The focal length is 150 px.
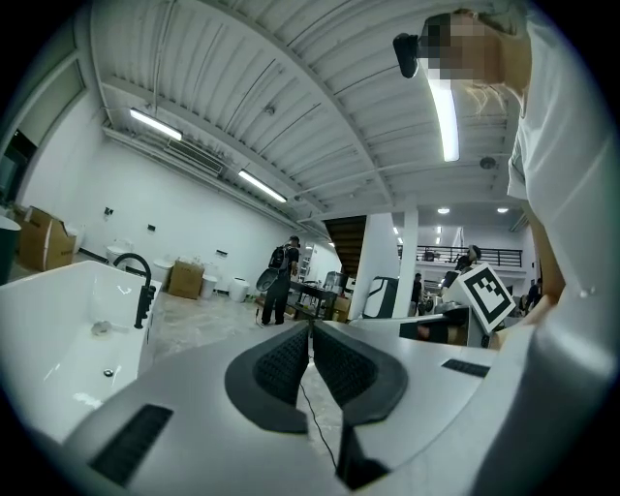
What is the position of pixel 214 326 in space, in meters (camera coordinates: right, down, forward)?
(-1.320, 1.093, 1.688)

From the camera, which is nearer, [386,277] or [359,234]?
[386,277]

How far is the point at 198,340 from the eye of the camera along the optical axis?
4.035 feet

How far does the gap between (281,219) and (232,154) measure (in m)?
2.25

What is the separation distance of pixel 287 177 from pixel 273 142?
33.43 inches

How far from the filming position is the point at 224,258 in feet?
11.63

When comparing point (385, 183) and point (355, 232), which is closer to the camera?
point (385, 183)

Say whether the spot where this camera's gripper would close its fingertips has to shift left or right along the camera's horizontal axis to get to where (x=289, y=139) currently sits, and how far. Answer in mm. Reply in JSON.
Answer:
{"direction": "left", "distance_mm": 325}

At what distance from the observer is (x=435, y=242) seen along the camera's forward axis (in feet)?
21.05

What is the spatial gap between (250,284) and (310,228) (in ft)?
8.40

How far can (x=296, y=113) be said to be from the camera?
1.51m

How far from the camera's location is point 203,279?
269.6 cm

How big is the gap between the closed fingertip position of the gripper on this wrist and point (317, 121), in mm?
2276

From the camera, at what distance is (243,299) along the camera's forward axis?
3.43 metres

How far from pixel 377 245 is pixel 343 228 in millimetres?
1098

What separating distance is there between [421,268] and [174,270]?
32.482ft

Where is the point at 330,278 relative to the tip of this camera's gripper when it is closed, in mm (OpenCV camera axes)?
(631, 843, 4195)

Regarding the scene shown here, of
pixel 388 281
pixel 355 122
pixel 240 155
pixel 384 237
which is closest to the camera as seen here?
pixel 355 122

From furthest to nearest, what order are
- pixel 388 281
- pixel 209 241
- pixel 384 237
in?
pixel 384 237 > pixel 209 241 > pixel 388 281

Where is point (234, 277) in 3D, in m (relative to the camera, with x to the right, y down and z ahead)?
(-2.051, 0.797, 3.742)

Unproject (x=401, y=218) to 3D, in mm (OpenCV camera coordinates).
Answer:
(3622, -1193, 5153)

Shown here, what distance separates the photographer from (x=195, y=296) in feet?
7.71

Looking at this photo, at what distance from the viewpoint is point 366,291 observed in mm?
3020

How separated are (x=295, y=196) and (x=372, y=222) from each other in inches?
71.27

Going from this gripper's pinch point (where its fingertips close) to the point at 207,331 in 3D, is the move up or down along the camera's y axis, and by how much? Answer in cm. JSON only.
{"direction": "down", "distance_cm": 100.7}

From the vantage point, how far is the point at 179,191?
265.8 cm

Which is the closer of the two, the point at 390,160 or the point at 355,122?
the point at 355,122
